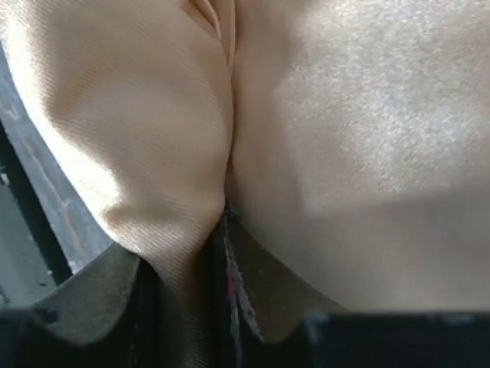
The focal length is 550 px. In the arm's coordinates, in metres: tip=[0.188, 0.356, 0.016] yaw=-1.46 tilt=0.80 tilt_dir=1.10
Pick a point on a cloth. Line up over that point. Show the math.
Cloth: at (344, 14)
Where the gripper would land: (208, 199)
Error right in the image: about 0.036 m
Error up in the image: about 0.058 m
Image right, in the arm's axes = (cos(yaw), sin(yaw)) = (cos(-1.46), sin(-1.46)) = (0.111, -0.994)
Image up, in the arm's axes = (-sin(yaw), cos(yaw)) = (0.994, 0.111)
Move = error right * image right + error up * image up = 0.036 * (0.111, -0.994) + 0.058 * (0.994, 0.111) = (0.062, -0.029) m
New position = tip + move = (0.188, 0.356) + (0.062, -0.029) = (0.250, 0.327) m
Distance to move = sqrt(0.062^2 + (-0.029)^2) = 0.068 m
Lined up before moving (within 0.02 m)? 0.068 >= 0.02, so no
